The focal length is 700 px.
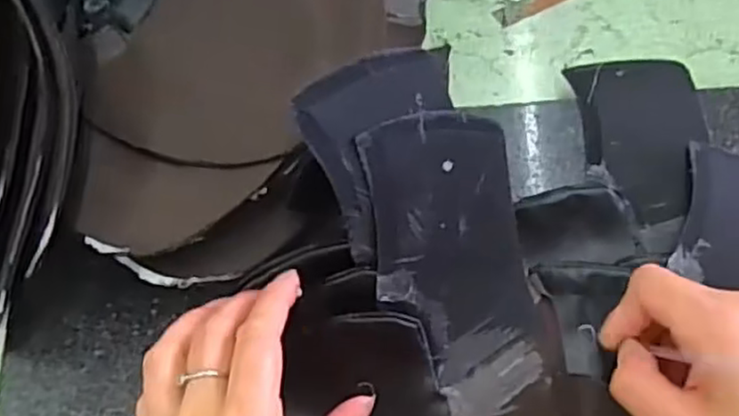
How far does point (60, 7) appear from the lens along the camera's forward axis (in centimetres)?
41.7

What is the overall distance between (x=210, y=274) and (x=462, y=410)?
5.46 inches

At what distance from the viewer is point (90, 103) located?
391mm

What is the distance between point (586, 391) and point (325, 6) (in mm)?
231

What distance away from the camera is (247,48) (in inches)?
14.30

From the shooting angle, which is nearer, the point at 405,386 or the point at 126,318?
the point at 405,386

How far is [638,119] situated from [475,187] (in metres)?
0.124

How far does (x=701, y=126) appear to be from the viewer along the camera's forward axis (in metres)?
0.383

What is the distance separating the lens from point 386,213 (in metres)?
0.330

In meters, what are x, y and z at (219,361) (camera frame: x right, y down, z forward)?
(-0.061, 0.064, 0.305)

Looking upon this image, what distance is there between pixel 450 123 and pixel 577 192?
0.090 meters

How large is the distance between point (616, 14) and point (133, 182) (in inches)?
12.49

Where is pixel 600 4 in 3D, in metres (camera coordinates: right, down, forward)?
(0.158, -0.138, 0.456)

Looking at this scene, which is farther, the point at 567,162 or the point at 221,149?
the point at 567,162

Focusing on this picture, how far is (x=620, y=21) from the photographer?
1.475 feet

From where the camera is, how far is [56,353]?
404 millimetres

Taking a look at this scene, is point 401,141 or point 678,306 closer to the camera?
point 678,306

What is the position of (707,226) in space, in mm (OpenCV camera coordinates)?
(176, 10, 344)

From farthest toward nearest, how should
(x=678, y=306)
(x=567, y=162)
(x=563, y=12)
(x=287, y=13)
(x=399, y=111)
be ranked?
(x=563, y=12) → (x=567, y=162) → (x=287, y=13) → (x=399, y=111) → (x=678, y=306)

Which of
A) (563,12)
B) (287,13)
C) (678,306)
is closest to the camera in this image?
(678,306)

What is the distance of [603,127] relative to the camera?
0.391 metres

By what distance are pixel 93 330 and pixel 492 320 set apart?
21.8cm

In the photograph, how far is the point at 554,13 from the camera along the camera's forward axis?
459mm
